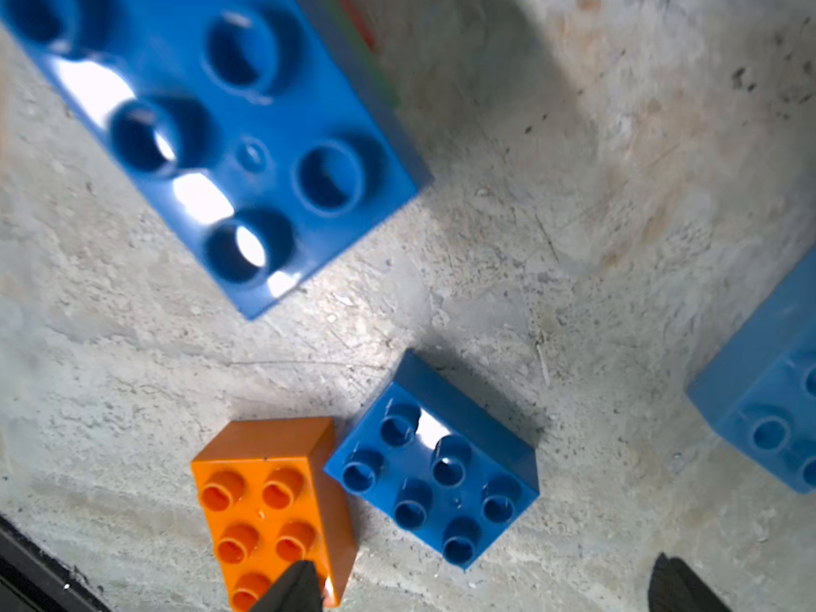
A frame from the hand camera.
If you numbered the orange brick at <276, 507> and the small blue square brick at <435, 476> from right to left, which would get number 1: the small blue square brick at <435, 476> or the orange brick at <276, 507>?
the small blue square brick
If the image is rotated 180 degrees, which side of the small blue square brick at <435, 476> does the orange brick at <276, 507> end up on: left or right?
right
